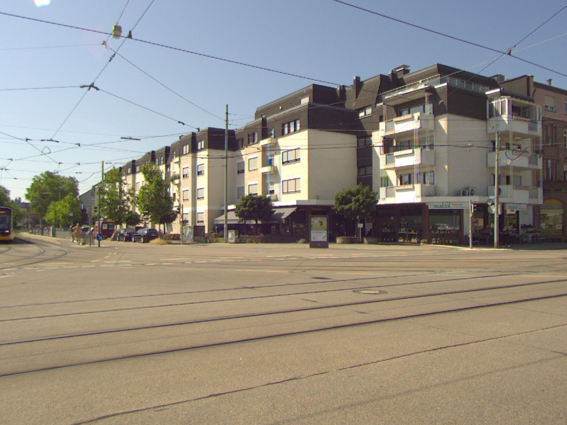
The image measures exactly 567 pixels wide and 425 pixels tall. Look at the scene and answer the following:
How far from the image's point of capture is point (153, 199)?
42871mm

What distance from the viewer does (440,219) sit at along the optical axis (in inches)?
1515

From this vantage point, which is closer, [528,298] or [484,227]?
[528,298]

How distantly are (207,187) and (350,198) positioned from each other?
19.6 m

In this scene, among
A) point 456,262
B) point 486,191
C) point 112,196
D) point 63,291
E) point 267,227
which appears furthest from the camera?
point 112,196

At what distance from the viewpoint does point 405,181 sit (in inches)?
1479

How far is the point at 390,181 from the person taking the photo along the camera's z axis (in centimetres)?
4143

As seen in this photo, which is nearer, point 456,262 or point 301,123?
point 456,262

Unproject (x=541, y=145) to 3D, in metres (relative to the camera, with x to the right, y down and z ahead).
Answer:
(24.38, -6.18, 45.44)

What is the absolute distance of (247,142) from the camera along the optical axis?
161 feet

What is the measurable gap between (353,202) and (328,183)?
672 centimetres

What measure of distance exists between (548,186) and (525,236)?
5247 mm

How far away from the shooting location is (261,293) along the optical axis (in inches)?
376

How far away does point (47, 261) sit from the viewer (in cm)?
1709

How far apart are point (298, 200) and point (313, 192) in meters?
2.60

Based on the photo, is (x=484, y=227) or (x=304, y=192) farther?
(x=304, y=192)

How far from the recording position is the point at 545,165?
153ft

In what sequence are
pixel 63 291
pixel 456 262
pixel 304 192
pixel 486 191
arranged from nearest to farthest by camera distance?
1. pixel 63 291
2. pixel 456 262
3. pixel 486 191
4. pixel 304 192

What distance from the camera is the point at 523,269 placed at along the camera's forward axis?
15.2 m

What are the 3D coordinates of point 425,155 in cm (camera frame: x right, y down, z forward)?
(1130, -440, 3734)

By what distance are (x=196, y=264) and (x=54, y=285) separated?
20.6ft

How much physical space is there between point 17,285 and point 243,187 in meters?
39.8

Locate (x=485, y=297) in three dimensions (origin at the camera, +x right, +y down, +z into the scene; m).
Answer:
(4.13, 1.68, 9.72)
